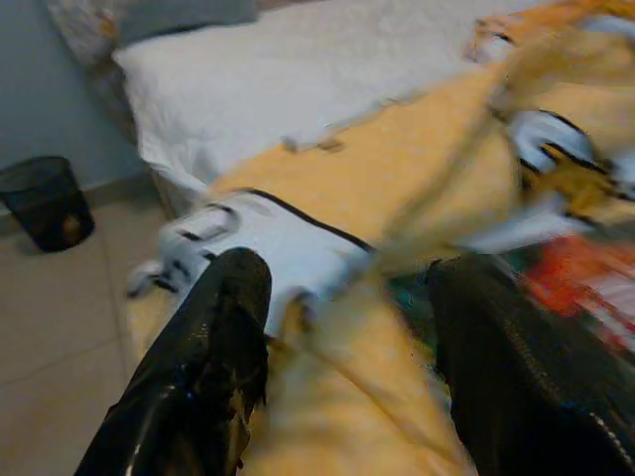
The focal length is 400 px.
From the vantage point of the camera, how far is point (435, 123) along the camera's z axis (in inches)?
13.79

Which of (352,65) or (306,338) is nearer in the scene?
(306,338)

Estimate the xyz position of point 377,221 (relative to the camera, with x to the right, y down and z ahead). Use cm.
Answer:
(4.0, -1.0, 27.8)

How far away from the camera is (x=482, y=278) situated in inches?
3.27

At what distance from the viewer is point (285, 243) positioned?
0.277 m

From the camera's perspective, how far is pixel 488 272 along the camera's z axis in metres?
0.087

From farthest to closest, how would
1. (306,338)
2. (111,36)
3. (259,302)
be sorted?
(111,36), (306,338), (259,302)

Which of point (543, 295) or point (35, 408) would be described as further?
point (35, 408)

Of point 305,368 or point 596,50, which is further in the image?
point 596,50

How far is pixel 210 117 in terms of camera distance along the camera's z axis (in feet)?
2.118

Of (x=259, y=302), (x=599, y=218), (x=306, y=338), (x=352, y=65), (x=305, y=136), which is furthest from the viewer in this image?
(x=352, y=65)

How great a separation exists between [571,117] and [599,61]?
106mm

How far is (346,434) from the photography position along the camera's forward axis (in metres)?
0.227

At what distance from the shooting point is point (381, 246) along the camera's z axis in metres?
0.268

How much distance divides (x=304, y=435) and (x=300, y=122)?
0.434 m

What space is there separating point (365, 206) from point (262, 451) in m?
0.170

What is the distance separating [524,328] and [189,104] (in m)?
0.741

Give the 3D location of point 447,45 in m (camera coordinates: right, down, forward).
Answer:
(0.252, -0.373, 0.789)

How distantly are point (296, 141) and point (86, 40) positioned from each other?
42.13 inches

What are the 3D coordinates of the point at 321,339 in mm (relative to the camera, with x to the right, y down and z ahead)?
(2, 65, 254)

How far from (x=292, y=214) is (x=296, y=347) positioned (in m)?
0.104

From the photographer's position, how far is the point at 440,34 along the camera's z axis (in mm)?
859

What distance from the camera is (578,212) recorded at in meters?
0.318
